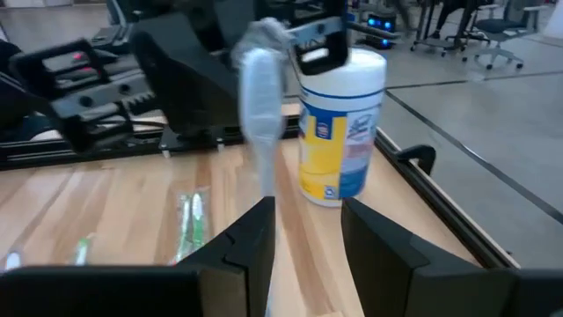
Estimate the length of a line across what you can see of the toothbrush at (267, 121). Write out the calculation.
Actual size ≈ 1.5 cm
Edges: (241, 122), (282, 121)
Size in the image = sqrt((282 - 241)^2 + (122 - 121)^2) = 41 px
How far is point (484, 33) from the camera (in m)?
3.560
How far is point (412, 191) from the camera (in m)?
0.464
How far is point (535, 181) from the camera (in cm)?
179.2
